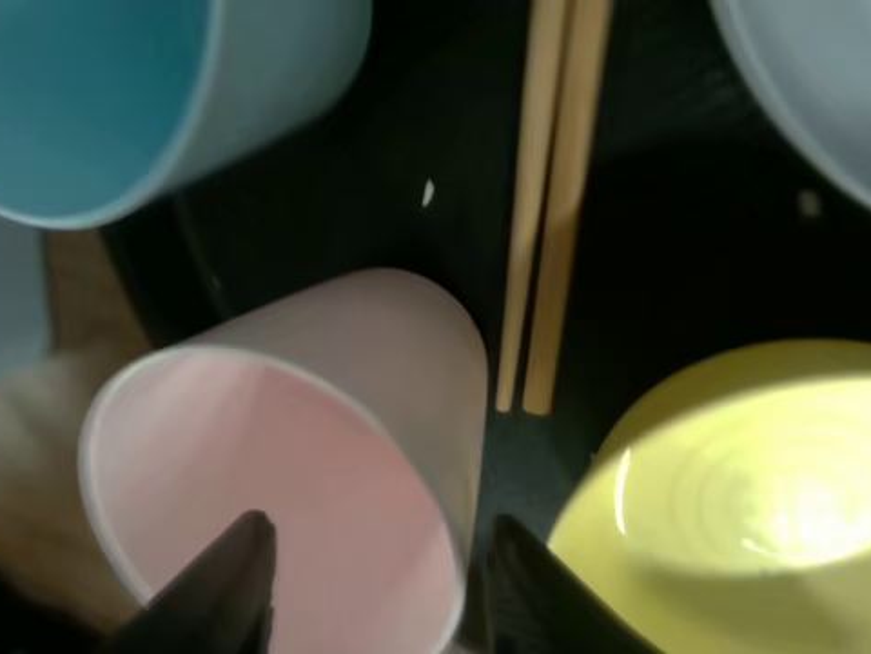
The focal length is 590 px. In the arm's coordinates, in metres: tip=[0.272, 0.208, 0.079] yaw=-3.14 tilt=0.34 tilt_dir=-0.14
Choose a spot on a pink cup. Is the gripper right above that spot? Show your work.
Pink cup: pixel (334, 362)
Spot straight below the gripper: (460, 372)
Gap right in the image ≈ -0.012 m
Gap up in the image ≈ 0.024 m
Image right, in the arm's axes = (cos(yaw), sin(yaw)) = (cos(-3.14), sin(-3.14)) = (-1.000, -0.002)
Image up, in the arm's axes = (-sin(yaw), cos(yaw)) = (0.002, -1.000)
Move = gap right × image right + gap up × image up = -0.012 × (-1.000, -0.002) + 0.024 × (0.002, -1.000) = (0.012, -0.024) m
Target = tip + move = (0.272, 0.208) + (0.012, -0.024) = (0.284, 0.184) m
Distance to move = √(0.012² + (-0.024)²) = 0.027 m
Lined up (within 0.02 m)? 0.027 ≥ 0.02, so no
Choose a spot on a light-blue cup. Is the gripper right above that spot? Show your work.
Light-blue cup: pixel (68, 102)
Spot straight below the gripper: (460, 372)
Gap right in the image ≈ -0.069 m
Gap up in the image ≈ 0.066 m
Image right, in the arm's axes = (cos(yaw), sin(yaw)) = (cos(-3.14), sin(-3.14)) = (-1.000, -0.002)
Image up, in the arm's axes = (-sin(yaw), cos(yaw)) = (0.002, -1.000)
Move = gap right × image right + gap up × image up = -0.069 × (-1.000, -0.002) + 0.066 × (0.002, -1.000) = (0.069, -0.066) m
Target = tip + move = (0.272, 0.208) + (0.069, -0.066) = (0.341, 0.142) m
Distance to move = √(0.069² + (-0.066)²) = 0.095 m
Lined up (within 0.02 m)? 0.095 ≥ 0.02, so no
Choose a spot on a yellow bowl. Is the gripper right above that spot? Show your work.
Yellow bowl: pixel (757, 529)
Spot straight below the gripper: (460, 372)
Gap right in the image ≈ 0.081 m
Gap up in the image ≈ -0.042 m
Image right, in the arm's axes = (cos(yaw), sin(yaw)) = (cos(-3.14), sin(-3.14)) = (-1.000, -0.002)
Image up, in the arm's axes = (-sin(yaw), cos(yaw)) = (0.002, -1.000)
Move = gap right × image right + gap up × image up = 0.081 × (-1.000, -0.002) + (-0.042) × (0.002, -1.000) = (-0.081, 0.042) m
Target = tip + move = (0.272, 0.208) + (-0.081, 0.042) = (0.191, 0.250) m
Distance to move = √((-0.081)² + 0.042²) = 0.091 m
Lined up (within 0.02 m)? 0.091 ≥ 0.02, so no
